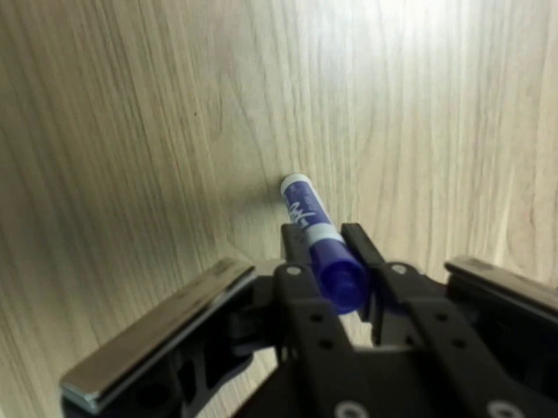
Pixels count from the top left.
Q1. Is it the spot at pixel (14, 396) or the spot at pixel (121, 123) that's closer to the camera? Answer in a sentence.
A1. In the comparison between the spot at pixel (14, 396) and the spot at pixel (121, 123), the closer to the camera is the spot at pixel (121, 123).

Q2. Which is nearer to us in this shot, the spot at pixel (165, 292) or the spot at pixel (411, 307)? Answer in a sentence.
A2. Of the spot at pixel (165, 292) and the spot at pixel (411, 307), the lower depth value goes to the spot at pixel (411, 307).

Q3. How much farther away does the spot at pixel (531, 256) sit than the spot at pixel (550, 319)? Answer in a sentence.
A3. The front-to-back separation from the spot at pixel (550, 319) back to the spot at pixel (531, 256) is 17.8 cm.

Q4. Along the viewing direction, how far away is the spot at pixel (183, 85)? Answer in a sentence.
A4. From the look of it, the spot at pixel (183, 85) is 21.4 cm from the camera.

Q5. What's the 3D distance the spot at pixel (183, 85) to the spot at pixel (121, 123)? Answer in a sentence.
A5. The spot at pixel (121, 123) lies at a distance from the spot at pixel (183, 85) of about 3.8 cm.

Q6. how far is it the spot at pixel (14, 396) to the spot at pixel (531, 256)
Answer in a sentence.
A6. The direct distance between the spot at pixel (14, 396) and the spot at pixel (531, 256) works out to 35.0 cm.

